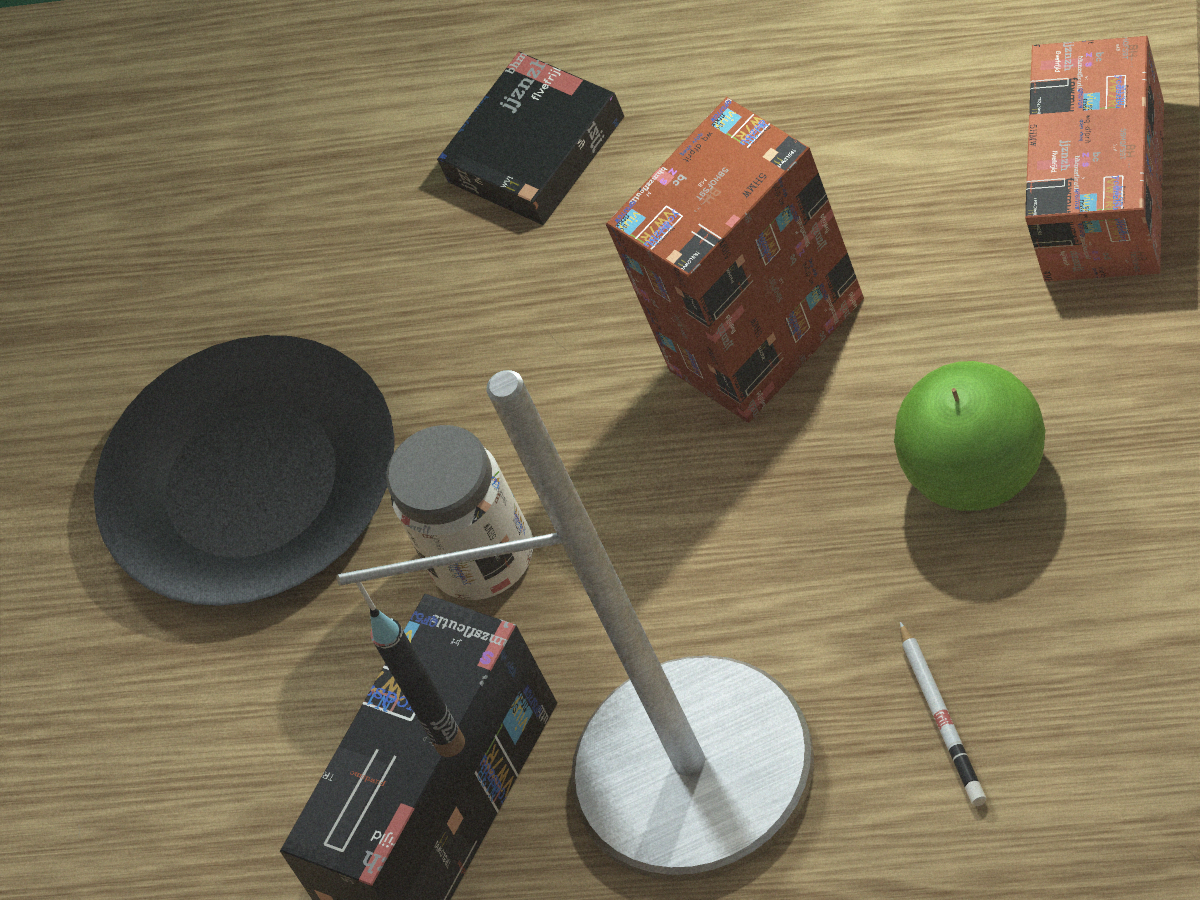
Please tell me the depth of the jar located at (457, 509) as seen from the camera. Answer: 8.6 feet
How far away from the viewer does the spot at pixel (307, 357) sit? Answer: 9.2 feet
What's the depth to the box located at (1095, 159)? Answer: 8.8 feet
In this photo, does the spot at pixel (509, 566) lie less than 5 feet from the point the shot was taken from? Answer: no
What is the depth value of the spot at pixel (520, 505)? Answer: 9.0 feet
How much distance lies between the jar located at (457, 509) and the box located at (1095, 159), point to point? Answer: 1.4 feet
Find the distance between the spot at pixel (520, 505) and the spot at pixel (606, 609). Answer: 1.0 feet
